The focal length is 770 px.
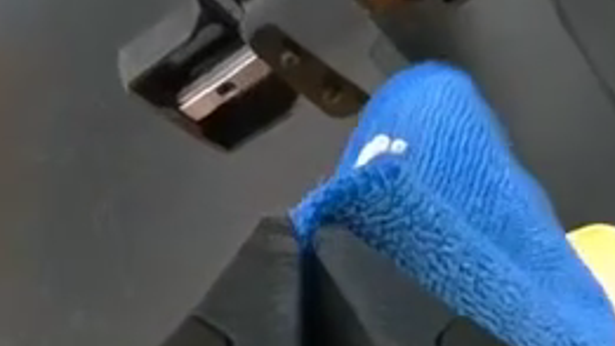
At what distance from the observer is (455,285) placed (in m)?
0.109

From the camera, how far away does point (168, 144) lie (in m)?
0.397

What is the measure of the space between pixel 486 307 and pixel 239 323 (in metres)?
0.049

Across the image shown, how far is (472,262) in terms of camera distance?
110 millimetres

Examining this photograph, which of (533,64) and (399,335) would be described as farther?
(533,64)

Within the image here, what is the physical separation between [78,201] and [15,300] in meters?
0.060

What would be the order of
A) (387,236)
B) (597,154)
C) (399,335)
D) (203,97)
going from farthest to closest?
(597,154)
(203,97)
(387,236)
(399,335)

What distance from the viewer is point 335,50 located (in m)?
0.201

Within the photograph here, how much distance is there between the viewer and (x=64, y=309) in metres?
0.379

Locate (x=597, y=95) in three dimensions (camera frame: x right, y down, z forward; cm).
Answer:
(12.5, -3.5, 34.5)

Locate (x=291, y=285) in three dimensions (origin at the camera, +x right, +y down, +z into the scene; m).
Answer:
(-0.002, 0.012, 0.083)

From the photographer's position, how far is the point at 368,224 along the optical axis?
0.348 ft

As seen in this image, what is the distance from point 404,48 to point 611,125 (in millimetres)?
100

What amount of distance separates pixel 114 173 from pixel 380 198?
1.034 feet

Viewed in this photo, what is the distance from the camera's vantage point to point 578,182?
335 mm

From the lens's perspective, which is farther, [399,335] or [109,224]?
[109,224]

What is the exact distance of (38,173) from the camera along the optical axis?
0.413 meters

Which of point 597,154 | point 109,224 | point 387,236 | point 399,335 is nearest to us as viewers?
point 399,335

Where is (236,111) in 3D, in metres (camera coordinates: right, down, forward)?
(-0.024, -0.020, 0.249)

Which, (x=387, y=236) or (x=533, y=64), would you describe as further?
(x=533, y=64)

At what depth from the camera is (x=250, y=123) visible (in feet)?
0.849

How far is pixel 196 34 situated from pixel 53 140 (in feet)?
0.767

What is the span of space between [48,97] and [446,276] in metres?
0.368
